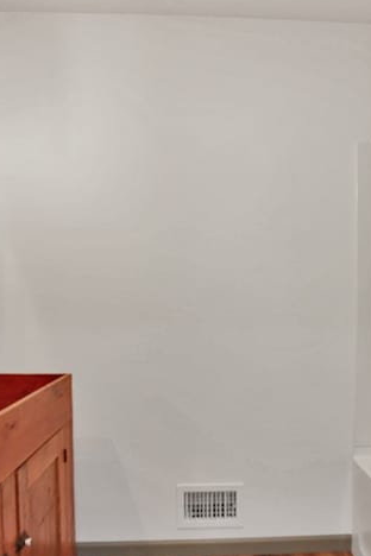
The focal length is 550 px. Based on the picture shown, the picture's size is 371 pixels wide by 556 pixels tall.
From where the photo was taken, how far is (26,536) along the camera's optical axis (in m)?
1.64

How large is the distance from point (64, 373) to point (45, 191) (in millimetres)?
834

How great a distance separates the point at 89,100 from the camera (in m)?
2.62

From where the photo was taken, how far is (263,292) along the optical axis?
2586 millimetres

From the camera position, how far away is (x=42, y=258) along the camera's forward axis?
2603 mm

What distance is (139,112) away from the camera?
262cm

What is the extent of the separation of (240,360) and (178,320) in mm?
348

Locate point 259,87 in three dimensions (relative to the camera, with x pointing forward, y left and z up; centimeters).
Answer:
(262, -36, 89)

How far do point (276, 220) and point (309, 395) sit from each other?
2.78ft

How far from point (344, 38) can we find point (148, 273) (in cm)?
145

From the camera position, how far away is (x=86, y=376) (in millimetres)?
2583

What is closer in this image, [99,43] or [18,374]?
[18,374]

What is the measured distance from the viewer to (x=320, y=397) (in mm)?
2564

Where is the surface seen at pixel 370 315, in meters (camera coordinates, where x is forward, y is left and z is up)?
(2.56, -0.89, -0.18)

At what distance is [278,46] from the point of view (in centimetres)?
262

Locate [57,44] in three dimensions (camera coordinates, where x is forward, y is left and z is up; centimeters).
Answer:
(264, 57, 106)

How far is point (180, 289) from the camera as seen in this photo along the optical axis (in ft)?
8.50

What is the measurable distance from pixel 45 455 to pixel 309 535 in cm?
138

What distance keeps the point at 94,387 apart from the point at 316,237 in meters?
1.26
